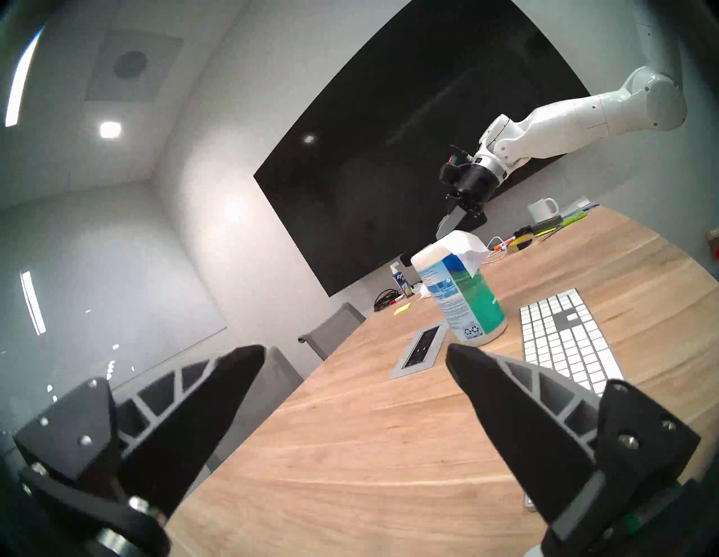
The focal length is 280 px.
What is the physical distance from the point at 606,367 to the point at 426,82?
1277 millimetres

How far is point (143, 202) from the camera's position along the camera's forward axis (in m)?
2.529

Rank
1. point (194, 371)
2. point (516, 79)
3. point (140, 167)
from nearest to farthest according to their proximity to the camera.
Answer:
point (194, 371) → point (516, 79) → point (140, 167)

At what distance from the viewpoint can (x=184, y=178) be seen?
2.330 metres

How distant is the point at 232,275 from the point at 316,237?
114.7 cm

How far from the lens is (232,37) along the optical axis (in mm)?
1643

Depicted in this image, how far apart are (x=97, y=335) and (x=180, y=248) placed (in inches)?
45.51

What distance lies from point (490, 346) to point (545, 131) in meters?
0.410

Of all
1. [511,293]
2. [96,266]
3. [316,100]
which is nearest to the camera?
[511,293]

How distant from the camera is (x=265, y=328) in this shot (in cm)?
238.7

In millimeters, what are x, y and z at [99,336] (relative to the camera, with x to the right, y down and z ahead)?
(-2036, 471, 1814)

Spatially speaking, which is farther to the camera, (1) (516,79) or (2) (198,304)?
(2) (198,304)

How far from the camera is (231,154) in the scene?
1.948 meters

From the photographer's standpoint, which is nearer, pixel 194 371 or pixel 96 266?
pixel 194 371

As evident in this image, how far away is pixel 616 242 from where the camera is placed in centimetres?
51.4

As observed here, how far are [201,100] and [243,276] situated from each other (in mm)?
1496

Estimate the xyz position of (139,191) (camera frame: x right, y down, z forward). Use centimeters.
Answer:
(-227.5, -88.6, 253.3)

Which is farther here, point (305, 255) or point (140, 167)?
point (140, 167)

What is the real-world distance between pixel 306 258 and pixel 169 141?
76.69 inches

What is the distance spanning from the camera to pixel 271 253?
2.050 metres

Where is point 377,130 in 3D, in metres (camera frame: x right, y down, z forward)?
(0.097, -0.709, 1.277)

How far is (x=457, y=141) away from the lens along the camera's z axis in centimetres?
113.3

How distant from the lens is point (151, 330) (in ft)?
7.037
